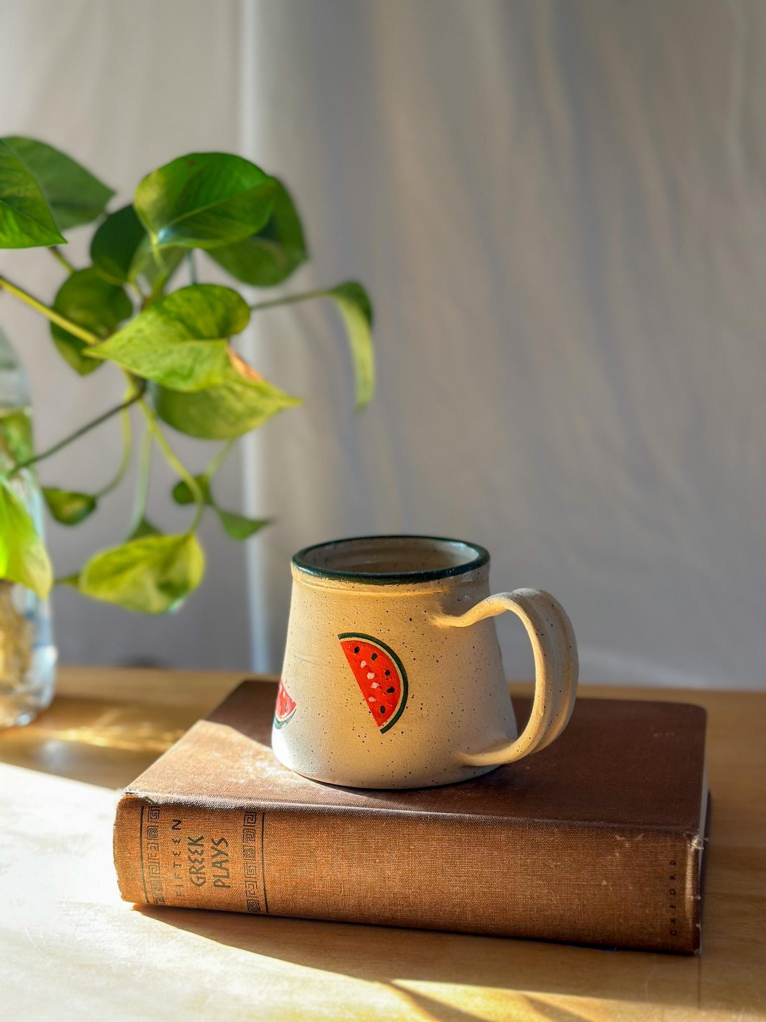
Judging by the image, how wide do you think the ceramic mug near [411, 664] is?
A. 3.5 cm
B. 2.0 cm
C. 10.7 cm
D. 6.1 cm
C. 10.7 cm
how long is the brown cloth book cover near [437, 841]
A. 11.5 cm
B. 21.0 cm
B. 21.0 cm
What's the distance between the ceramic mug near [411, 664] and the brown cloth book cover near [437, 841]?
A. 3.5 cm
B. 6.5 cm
B. 6.5 cm
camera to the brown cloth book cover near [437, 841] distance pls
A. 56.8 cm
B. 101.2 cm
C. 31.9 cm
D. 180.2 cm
A. 56.8 cm
